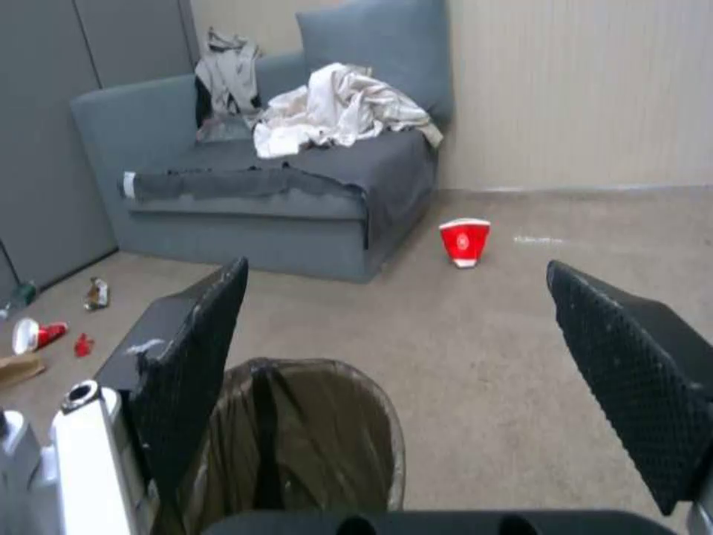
What is the depth value of the point at (405, 293)?

1.08 m

How far away does the point at (171, 282) sit from the point where this was shot?

1.42 m

depth of the point at (428, 446)

0.67 m

Work out which of the point at (373, 319) and the point at (164, 269) is closer to the camera.

the point at (373, 319)

